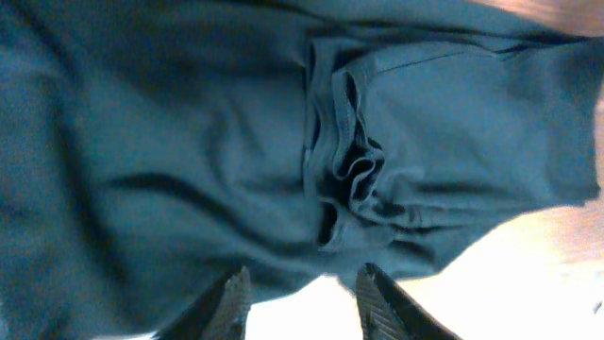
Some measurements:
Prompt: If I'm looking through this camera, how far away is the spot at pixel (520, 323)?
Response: It's 32.6 cm away.

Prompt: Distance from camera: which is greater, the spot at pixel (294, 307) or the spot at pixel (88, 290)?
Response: I think the spot at pixel (294, 307).

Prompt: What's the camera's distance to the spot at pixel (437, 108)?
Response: It's 21.6 cm away.

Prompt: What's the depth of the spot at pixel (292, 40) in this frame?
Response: 17.7 cm.

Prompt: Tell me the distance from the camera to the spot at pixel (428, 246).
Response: That's 23.8 cm.

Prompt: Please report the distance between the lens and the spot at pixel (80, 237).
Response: About 15.6 cm from the camera.

